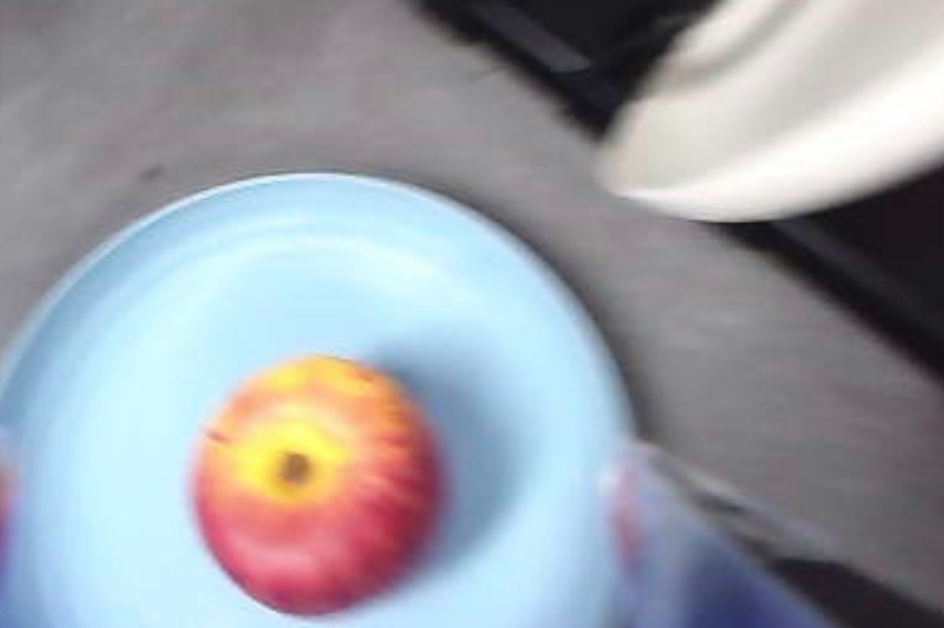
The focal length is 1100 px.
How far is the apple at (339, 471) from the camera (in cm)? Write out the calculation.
Real span ≈ 6.5 cm
Endpoints: (205, 539), (428, 427)
Apparent span = sqrt((428 - 205)^2 + (539 - 427)^2) = 250 px
Distance = focal length * real span / apparent span = 1100 * 6.5 / 250 = 28.6 cm
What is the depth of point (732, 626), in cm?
8.6
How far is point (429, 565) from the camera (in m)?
0.335
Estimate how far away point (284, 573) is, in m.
0.278
